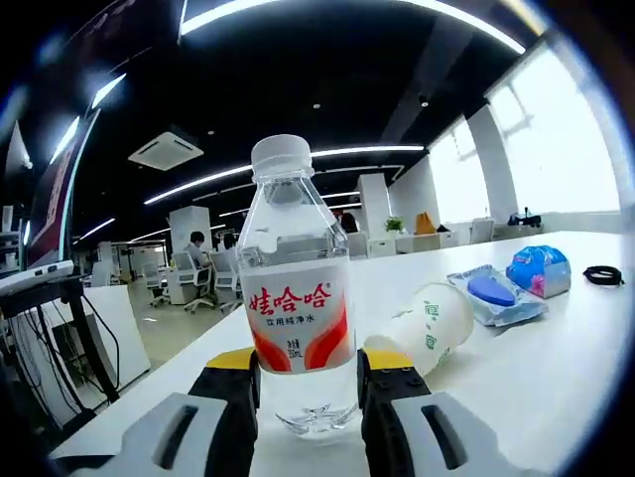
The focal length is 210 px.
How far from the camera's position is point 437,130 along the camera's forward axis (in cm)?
359.4

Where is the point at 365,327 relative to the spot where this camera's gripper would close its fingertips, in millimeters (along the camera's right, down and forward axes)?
(76, 56, 153)

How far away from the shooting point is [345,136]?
4101 mm

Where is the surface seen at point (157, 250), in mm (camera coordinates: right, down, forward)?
(-4647, -30, 4958)

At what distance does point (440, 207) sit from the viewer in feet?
13.800

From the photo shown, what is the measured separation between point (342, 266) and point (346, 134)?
15.593 feet

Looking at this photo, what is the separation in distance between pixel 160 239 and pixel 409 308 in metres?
6.786

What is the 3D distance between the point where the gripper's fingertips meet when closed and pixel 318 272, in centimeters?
5.4

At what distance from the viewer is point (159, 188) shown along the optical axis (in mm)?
4175

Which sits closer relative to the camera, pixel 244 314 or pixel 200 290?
pixel 244 314

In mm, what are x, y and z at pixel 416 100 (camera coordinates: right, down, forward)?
(1875, -2762, 2748)

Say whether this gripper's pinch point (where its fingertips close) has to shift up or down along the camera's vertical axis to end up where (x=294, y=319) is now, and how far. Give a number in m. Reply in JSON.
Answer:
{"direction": "up", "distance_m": 0.021}

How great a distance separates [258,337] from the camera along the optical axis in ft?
0.301

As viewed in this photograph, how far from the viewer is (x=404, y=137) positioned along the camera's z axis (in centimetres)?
406.1

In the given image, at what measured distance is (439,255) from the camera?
780 millimetres

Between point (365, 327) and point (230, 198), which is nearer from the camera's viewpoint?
point (365, 327)

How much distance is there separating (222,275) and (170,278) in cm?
137.6

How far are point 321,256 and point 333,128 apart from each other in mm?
4501

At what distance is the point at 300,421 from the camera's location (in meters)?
0.100

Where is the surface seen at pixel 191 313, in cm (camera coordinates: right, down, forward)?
(-213.4, 107.6, 311.6)

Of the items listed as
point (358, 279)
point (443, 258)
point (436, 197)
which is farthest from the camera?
point (436, 197)

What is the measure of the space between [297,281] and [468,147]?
174.83 inches

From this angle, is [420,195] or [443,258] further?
[420,195]

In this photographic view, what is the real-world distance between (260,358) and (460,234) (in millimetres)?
4204

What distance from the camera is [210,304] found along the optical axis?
327.0 cm

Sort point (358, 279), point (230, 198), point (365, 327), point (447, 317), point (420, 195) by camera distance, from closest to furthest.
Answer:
point (447, 317) < point (365, 327) < point (358, 279) < point (420, 195) < point (230, 198)

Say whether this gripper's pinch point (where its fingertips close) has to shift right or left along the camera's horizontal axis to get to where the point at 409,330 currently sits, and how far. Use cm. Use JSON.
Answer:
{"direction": "right", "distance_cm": 7.4}
